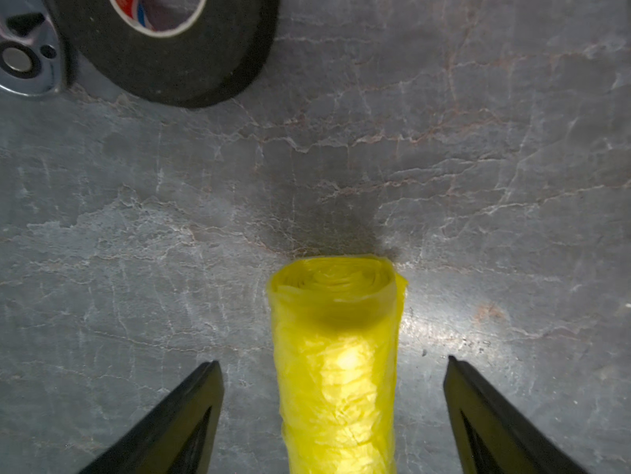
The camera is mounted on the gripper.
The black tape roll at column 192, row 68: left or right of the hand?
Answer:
left
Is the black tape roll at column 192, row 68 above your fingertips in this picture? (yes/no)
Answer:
Yes.
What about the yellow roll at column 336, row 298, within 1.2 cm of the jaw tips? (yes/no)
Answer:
No.
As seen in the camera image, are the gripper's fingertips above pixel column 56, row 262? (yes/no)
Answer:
No.
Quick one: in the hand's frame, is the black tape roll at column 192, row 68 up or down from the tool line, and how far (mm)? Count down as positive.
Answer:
-94
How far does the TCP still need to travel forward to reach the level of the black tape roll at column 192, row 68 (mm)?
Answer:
61
